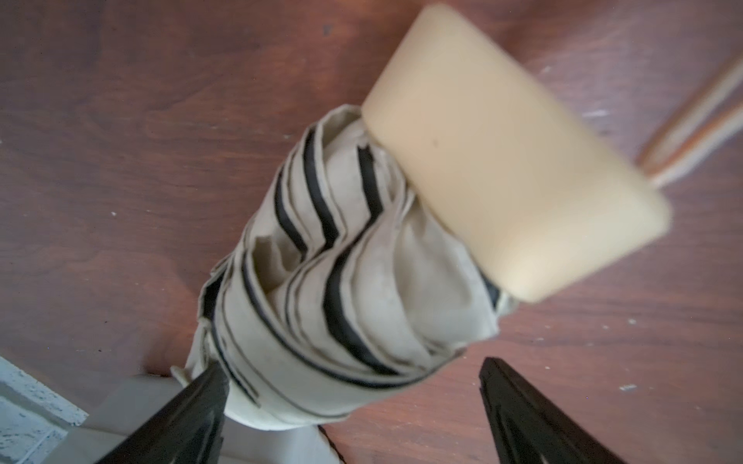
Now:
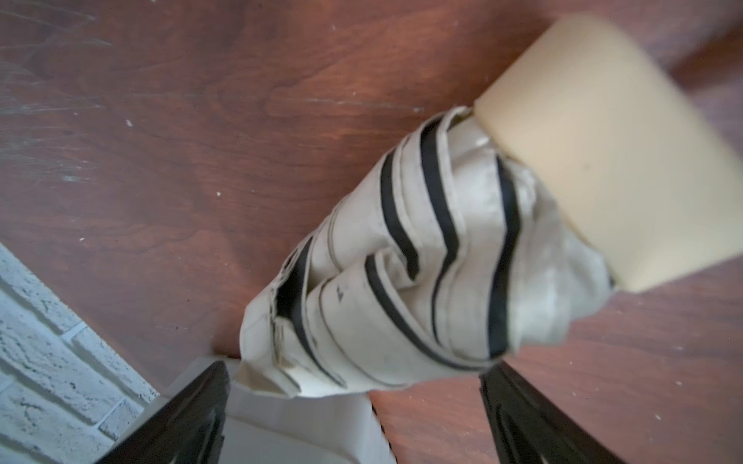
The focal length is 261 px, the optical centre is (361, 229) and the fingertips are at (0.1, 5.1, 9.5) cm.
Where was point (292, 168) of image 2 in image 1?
[183, 189]
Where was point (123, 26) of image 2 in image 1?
out of view
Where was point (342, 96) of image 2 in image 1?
[215, 121]
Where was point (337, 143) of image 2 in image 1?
[220, 166]
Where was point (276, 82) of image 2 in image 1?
[148, 105]
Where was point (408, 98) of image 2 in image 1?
[276, 126]
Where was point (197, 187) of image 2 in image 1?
[89, 207]
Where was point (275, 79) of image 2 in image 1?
[146, 102]
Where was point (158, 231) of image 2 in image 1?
[56, 252]
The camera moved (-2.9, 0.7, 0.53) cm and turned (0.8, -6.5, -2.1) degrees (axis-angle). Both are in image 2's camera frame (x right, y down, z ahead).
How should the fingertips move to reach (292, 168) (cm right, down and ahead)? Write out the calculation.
Match in image 1: (183, 189)
Lens distortion: small
Without the rotation = (183, 189) rotated by (-0.8, 6.5, 2.1) degrees = (225, 190)
Shift in x = 225 - 292 = -67 px
Pixels from centre = 225 - 361 = -136 px
Depth = (focal length * move right - pixels from centre * move ahead) / shift = (261 * (-2.9) - (-136) * 0.53) / (-67) = (-756.9 - (-72.08)) / (-67) = -684.82 / (-67) = 10.2 cm
Right of the camera ~ -2.7 cm
Down from the camera ~ -2.2 cm
From the fingertips = (right, down, depth) - fingertips = (-2.7, -2.2, 10.2) - (0.1, 5.1, 9.5) = (-2.8, -7.3, 0.7) cm
Between the fingers? no
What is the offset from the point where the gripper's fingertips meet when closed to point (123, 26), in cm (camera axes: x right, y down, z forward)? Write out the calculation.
Match in image 1: out of view, so can't triangulate
Estimated depth ~ 9.1 cm
Right of the camera ~ -8.3 cm
Down from the camera ~ -6.6 cm
From the fingertips = (right, down, depth) - fingertips = (-8.3, -6.6, 9.1) - (0.1, 5.1, 9.5) = (-8.4, -11.7, -0.4) cm
Between the fingers? no
